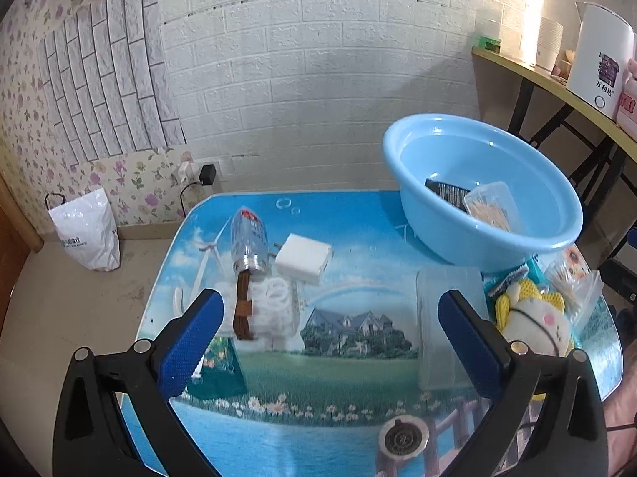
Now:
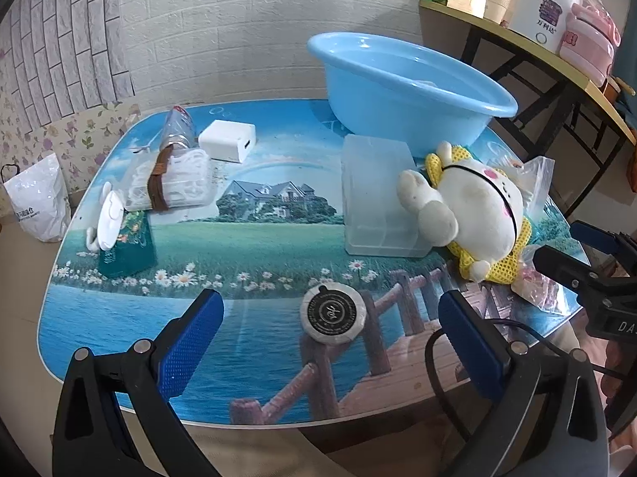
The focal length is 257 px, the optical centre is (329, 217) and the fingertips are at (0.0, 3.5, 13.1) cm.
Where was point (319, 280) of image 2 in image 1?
[394, 411]
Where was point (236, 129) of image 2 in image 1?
[314, 251]
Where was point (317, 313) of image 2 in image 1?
[392, 441]
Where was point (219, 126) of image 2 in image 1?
[295, 244]
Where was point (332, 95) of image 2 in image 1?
[408, 211]
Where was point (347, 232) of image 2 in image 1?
[421, 371]
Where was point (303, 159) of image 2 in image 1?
[380, 283]
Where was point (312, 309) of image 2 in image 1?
[388, 437]
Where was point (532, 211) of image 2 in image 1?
[578, 324]
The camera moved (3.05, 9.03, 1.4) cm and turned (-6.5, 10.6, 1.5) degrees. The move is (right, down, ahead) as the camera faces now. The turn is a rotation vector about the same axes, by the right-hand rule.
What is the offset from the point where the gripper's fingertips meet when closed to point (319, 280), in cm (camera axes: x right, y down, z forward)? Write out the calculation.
In image 1: (394, 411)
Lens distortion: too large to triangulate
Depth ≈ 16.0 cm
Right of the camera = (x - centre x) * depth / focal length = (319 - 329) * 16.0 / 257 = -0.6 cm
Down from the camera = (y - centre y) * depth / focal length = (280 - 217) * 16.0 / 257 = 3.9 cm
From the fingertips = (right, down, depth) - fingertips = (-0.6, 3.9, 16.0) - (0.0, 3.5, 13.1) = (-0.6, 0.4, 2.9) cm
Between the fingers? no
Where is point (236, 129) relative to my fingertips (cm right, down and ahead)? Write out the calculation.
In image 1: (314, 251)
Lens distortion: too large to triangulate
Depth ≈ 22.2 cm
Right of the camera ≈ -8.9 cm
Down from the camera ≈ -8.4 cm
From the fingertips = (right, down, depth) - fingertips = (-8.9, -8.4, 22.2) - (0.0, 3.5, 13.1) = (-8.9, -11.9, 9.1) cm
Between the fingers? no
